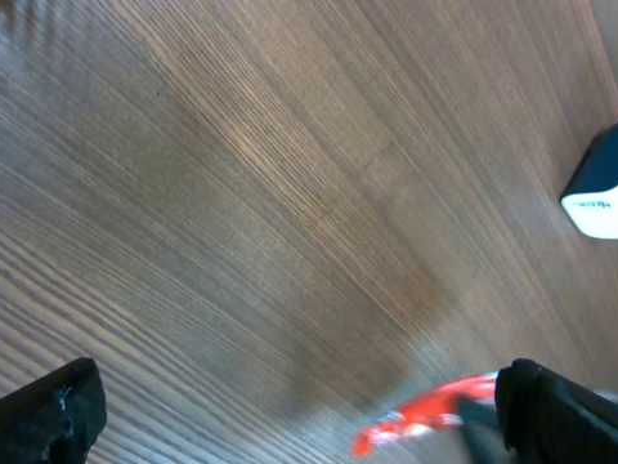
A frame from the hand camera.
Q: Roughly how much farther back than the spot at pixel <592, 411> is the spot at pixel <273, 61>?
Options: 104 millimetres | 838 millimetres | 208 millimetres | 417 millimetres
A: 208 millimetres
Q: Roughly how much farther back than the spot at pixel <159, 88> is the spot at pixel <372, 184>?
Options: 52 millimetres | 31 millimetres | 18 millimetres | 87 millimetres
A: 87 millimetres
Q: What's the z-distance of the spot at pixel <269, 293> from the camera?
Options: 301 millimetres | 623 millimetres
A: 301 millimetres
Q: Could you check if the spot at pixel <370, 251> is closer to the camera than 150 millimetres?
Options: Yes | No
A: No
